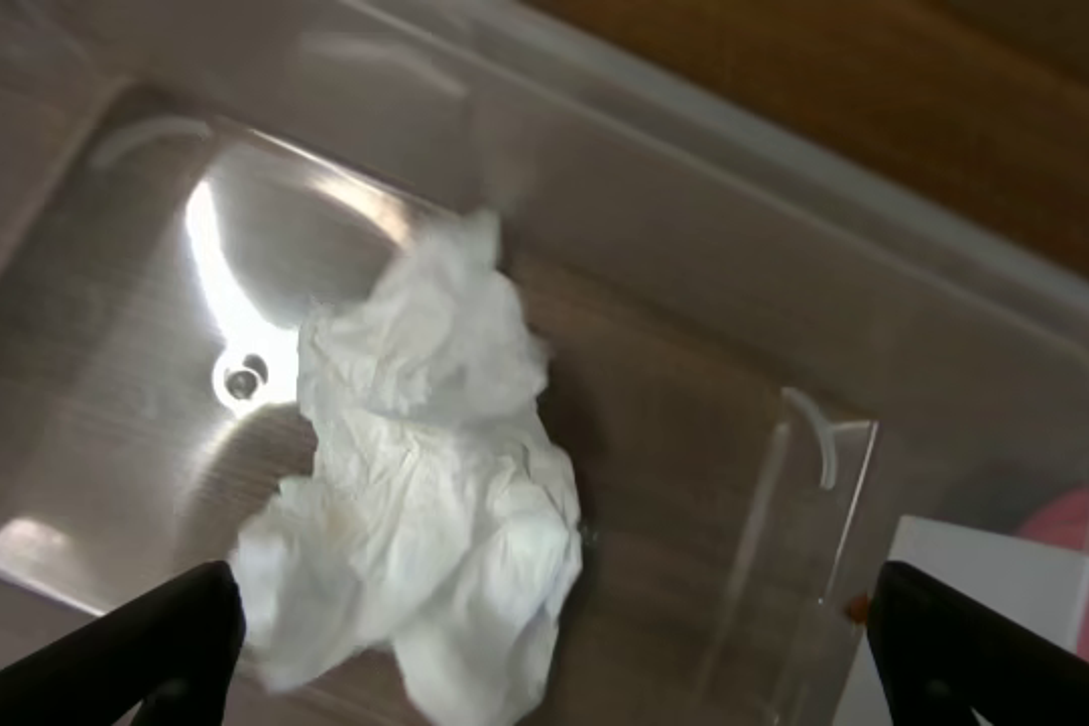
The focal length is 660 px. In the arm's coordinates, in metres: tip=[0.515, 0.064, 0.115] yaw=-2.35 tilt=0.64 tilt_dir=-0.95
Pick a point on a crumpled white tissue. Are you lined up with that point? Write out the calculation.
Crumpled white tissue: pixel (430, 485)
Where the gripper would land, going straight down: (518, 542)
Offset right in the picture ~ -0.023 m
Offset up in the picture ~ 0.015 m
Picture right, in the arm's axes = (cos(yaw), sin(yaw)) = (cos(-2.35), sin(-2.35)) = (-0.703, -0.711)
Picture up, in the arm's axes = (-sin(yaw), cos(yaw)) = (0.711, -0.703)
Move = offset right * picture right + offset up * picture up = -0.023 * (-0.703, -0.711) + 0.015 * (0.711, -0.703) = (0.027, 0.006) m
Goal = tip + move = (0.515, 0.064) + (0.027, 0.006) = (0.542, 0.070) m
Distance to move = sqrt(0.027**2 + 0.006**2) = 0.028 m
Lined up (within 0.02 m)? 0.028 >= 0.02, so no
